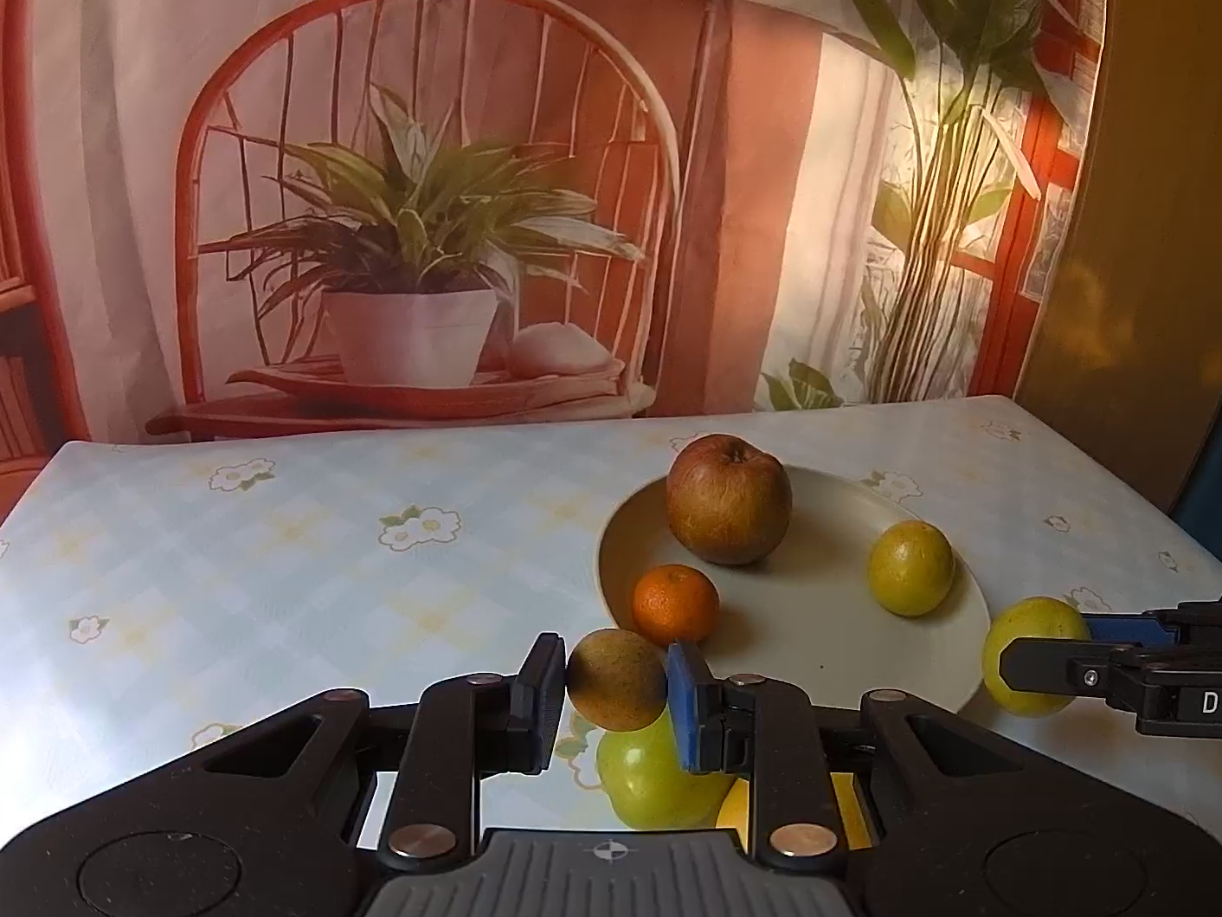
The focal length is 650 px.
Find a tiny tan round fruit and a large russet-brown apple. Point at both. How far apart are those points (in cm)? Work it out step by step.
Tiny tan round fruit: pixel (617, 682), depth ≈ 14.0 cm
Large russet-brown apple: pixel (728, 494), depth ≈ 30.0 cm
Gap across the image ≈ 6.8 cm
Depth gap = 30.0 - 14.0 = 16.0 cm
Straight-line distance = sqrt(gap across the image^2 + depth gap^2) = sqrt(6.8^2 + 16.0^2) = 17.4 cm
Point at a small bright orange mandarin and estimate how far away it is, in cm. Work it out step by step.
Pixel: (675, 604)
Edges: (632, 610), (719, 598)
Span in the image = sqrt((719 - 632)^2 + (610 - 598)^2) = 88 px
Physical span ≈ 3.7 cm
Depth = focal length * physical span / span in the image = 650 * 3.7 / 88 = 27.3 cm
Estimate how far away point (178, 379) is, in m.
0.462
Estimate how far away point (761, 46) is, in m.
0.418
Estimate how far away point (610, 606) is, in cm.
26.5
